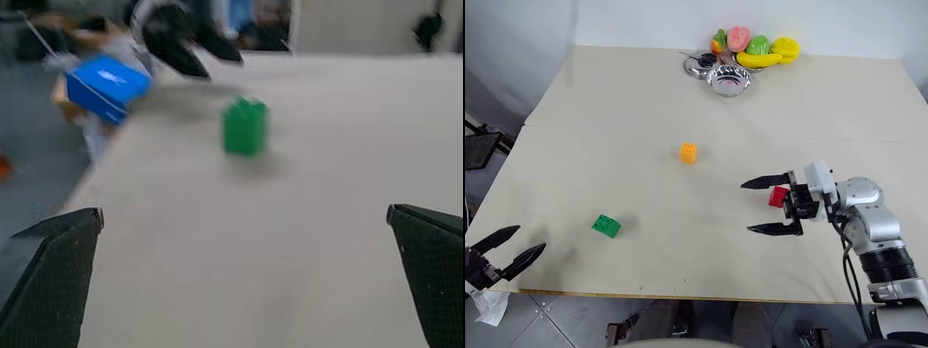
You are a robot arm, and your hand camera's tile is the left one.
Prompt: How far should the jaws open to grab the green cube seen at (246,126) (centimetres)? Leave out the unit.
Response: 3.9

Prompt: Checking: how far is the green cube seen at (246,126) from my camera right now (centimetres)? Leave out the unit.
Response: 35.2

